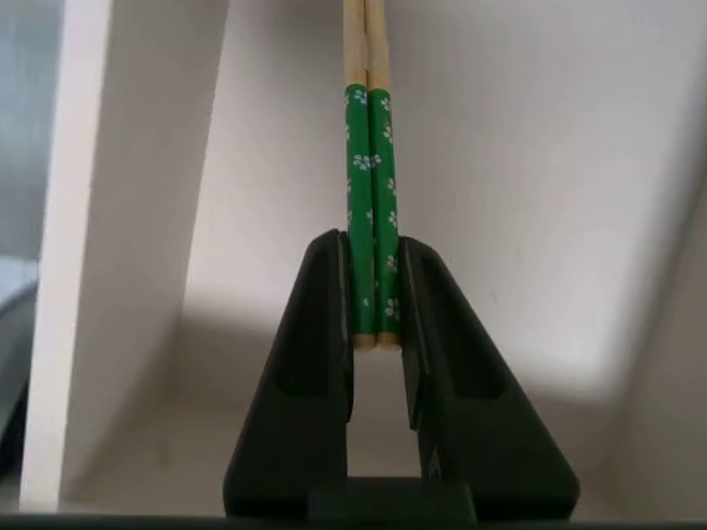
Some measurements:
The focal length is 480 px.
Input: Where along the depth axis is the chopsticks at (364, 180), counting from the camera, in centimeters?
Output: approx. 13.4 cm
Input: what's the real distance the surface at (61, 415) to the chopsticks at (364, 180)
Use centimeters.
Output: approx. 17.5 cm
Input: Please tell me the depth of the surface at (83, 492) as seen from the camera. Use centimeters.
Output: approx. 23.7 cm
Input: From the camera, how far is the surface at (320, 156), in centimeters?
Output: approx. 32.2 cm
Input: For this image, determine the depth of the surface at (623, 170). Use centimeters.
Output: approx. 32.3 cm
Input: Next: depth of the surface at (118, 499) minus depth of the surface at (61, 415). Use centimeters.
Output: approx. 3.4 cm
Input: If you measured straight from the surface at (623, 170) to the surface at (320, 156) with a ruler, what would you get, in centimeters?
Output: approx. 20.1 cm
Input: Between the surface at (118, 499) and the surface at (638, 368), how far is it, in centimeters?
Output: approx. 33.9 cm
